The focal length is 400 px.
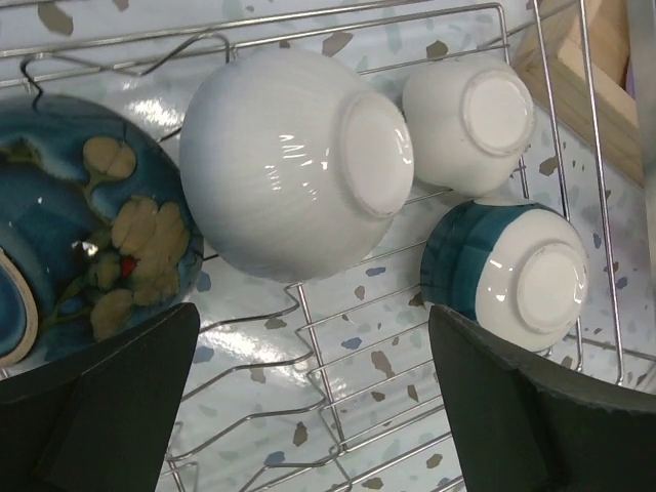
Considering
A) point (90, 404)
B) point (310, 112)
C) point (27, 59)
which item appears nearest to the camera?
point (90, 404)

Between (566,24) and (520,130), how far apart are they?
10.0 centimetres

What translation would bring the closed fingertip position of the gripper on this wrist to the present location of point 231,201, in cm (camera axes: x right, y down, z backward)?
(-3.3, -4.4, -1.2)

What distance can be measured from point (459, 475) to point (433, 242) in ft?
0.73

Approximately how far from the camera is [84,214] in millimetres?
137

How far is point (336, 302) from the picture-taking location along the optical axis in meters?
0.30

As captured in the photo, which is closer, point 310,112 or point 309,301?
point 310,112

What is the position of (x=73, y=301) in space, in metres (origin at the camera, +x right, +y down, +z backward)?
(-0.091, 0.018, -0.138)

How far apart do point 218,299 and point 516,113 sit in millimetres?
228

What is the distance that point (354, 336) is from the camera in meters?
0.31

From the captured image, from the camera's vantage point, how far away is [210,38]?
25.1 cm

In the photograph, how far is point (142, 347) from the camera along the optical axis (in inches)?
4.16

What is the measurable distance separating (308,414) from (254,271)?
168mm

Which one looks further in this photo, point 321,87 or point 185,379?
point 321,87

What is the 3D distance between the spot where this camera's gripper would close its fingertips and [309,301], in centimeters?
14.4

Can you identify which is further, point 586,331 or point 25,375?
point 586,331

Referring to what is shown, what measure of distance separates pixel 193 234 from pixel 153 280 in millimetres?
28

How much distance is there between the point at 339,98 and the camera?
16.6 cm

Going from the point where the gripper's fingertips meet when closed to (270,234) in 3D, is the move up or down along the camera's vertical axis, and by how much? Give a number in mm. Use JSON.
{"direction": "up", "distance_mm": 30}

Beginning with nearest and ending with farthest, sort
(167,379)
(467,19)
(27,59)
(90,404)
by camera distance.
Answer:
1. (90,404)
2. (167,379)
3. (27,59)
4. (467,19)

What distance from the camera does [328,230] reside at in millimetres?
166

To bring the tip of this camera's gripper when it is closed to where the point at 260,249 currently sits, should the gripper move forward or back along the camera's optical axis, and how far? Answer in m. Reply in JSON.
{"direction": "forward", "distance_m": 0.020}

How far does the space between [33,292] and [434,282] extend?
21.4 centimetres

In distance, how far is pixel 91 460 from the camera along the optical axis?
0.274 feet

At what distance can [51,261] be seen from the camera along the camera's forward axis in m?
0.13

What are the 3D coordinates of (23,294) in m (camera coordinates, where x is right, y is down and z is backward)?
(-0.102, 0.015, -0.129)

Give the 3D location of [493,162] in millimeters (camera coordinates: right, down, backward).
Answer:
(100, -55, -251)
